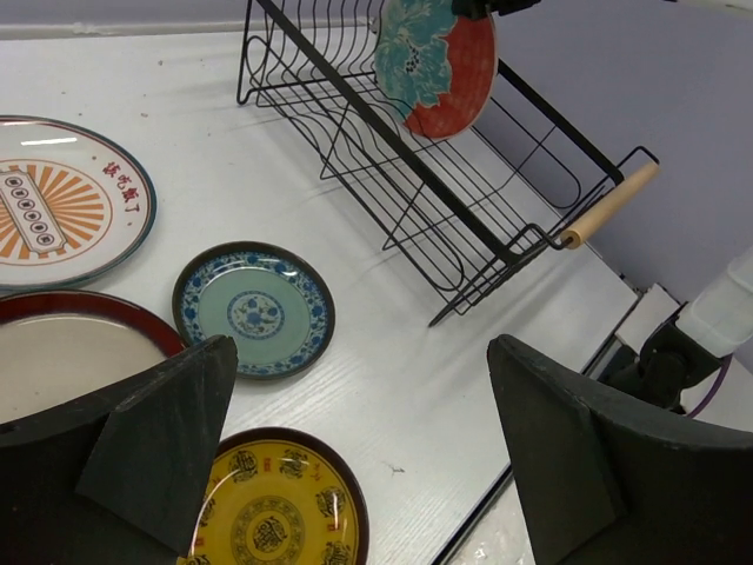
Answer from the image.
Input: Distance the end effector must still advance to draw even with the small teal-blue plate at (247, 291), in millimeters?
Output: 200 mm
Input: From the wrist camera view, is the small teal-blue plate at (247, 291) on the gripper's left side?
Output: Yes
